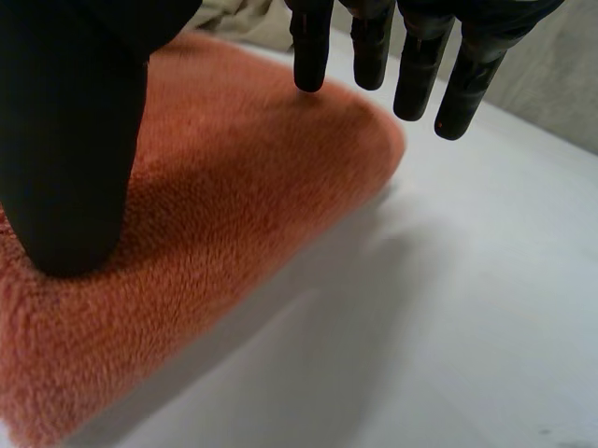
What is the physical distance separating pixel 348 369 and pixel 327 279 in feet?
0.14

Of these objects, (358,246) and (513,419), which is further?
(358,246)

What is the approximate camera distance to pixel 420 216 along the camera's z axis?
23.5cm

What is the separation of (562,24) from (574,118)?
128mm

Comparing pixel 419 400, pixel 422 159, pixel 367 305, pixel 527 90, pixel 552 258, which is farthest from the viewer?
pixel 527 90

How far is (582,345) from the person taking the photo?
18.0 centimetres

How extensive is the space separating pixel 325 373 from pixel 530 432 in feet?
0.26

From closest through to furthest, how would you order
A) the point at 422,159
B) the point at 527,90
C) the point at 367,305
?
the point at 367,305
the point at 422,159
the point at 527,90

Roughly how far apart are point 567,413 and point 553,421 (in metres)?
0.01

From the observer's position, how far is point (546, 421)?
0.14 m

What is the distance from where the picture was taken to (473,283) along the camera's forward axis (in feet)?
0.64

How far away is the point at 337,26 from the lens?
75.5cm

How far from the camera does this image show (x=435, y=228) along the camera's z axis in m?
0.23

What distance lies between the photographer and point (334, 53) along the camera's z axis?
1.811 feet

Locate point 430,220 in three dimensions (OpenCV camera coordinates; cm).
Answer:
(8.6, 0.0, 23.4)

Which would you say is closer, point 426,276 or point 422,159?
point 426,276

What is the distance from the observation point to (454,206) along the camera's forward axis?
25.8cm

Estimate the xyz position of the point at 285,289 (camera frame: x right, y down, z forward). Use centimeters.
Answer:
(-0.4, 3.0, 16.0)

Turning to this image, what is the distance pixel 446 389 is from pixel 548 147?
0.45 m

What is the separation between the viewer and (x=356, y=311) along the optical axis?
160 millimetres

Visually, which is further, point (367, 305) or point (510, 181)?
point (510, 181)

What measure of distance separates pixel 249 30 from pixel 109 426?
0.45 meters

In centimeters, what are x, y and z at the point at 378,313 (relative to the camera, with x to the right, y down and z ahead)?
(3.7, 4.1, 16.2)
